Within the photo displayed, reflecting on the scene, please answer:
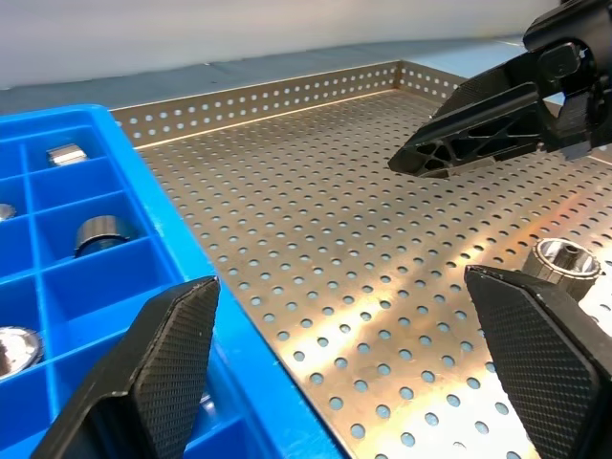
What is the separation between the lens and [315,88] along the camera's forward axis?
456mm

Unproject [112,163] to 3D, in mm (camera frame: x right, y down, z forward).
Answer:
(-129, -46, 244)

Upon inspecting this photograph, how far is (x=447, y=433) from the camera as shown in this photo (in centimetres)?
16.2

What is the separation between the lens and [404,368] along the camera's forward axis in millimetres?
186

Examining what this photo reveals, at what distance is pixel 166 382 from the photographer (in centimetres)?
7.0

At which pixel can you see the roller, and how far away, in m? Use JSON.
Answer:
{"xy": [564, 260], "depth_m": 0.220}

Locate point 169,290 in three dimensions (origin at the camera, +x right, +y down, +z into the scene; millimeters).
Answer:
(-33, 14, 88)

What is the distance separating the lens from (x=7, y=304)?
0.166 m

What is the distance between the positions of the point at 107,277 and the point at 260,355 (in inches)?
4.37

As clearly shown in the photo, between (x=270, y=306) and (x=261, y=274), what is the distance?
2.7 cm

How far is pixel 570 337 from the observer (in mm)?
66

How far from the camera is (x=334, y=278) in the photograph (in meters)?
0.234

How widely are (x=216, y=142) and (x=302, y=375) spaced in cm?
26.9

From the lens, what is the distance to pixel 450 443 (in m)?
0.159

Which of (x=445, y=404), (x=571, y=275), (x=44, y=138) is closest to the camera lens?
(x=445, y=404)

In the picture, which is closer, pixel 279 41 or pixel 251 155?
pixel 251 155

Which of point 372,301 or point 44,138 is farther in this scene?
point 44,138
